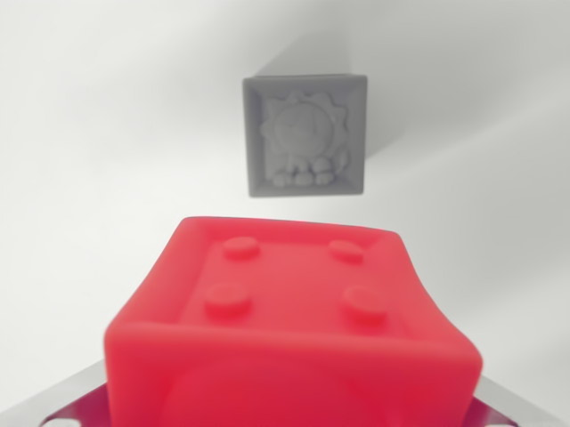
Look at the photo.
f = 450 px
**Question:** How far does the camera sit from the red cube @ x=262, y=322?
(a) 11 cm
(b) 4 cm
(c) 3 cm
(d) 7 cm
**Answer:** d

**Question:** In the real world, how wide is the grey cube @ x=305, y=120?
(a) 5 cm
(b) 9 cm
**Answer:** a

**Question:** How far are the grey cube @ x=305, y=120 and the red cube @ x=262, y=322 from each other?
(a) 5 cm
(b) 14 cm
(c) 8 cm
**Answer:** b

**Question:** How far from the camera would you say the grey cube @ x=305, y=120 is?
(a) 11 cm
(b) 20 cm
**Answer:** b

